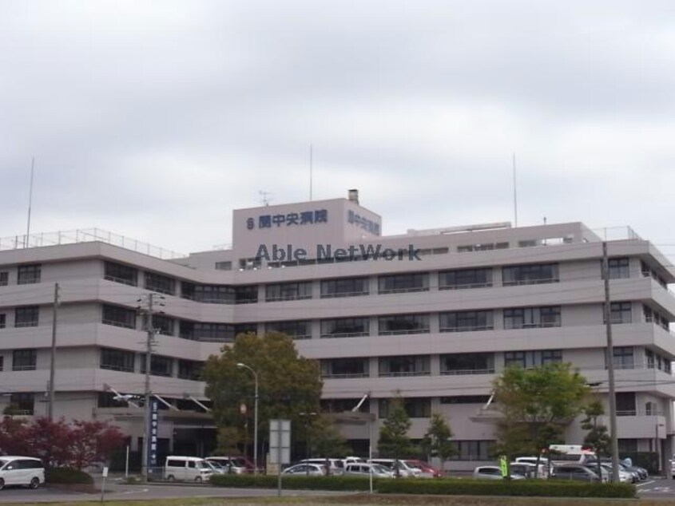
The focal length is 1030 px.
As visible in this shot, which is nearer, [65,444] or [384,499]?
[384,499]

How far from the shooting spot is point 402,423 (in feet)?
250

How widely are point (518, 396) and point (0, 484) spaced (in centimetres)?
3331

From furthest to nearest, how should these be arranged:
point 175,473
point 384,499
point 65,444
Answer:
point 175,473 → point 65,444 → point 384,499

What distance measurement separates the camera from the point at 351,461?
74375mm

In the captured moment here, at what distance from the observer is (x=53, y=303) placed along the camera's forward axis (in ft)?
260

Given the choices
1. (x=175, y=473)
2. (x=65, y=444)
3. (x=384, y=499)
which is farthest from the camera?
(x=175, y=473)

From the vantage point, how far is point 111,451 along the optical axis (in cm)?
6843

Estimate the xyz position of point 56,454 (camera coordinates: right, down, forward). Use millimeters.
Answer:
(-17511, 12561, 64056)

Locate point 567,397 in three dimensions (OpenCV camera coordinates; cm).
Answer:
(1535, 962, 6863)

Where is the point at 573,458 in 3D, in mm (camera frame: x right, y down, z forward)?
(17182, 14947, 74757)

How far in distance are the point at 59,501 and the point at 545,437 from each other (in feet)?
108

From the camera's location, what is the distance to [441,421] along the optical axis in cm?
7957

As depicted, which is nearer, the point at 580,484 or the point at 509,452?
the point at 580,484

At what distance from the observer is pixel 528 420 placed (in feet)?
229

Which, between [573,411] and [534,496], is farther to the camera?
[573,411]

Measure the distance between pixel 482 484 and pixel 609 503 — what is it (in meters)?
9.08

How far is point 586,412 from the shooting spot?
71132mm

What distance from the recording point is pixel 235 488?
206ft

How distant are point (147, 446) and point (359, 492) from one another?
23301 millimetres

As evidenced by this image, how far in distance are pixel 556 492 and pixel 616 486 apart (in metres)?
2.92

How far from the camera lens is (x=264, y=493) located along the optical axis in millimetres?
55717

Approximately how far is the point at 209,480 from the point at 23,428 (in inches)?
493
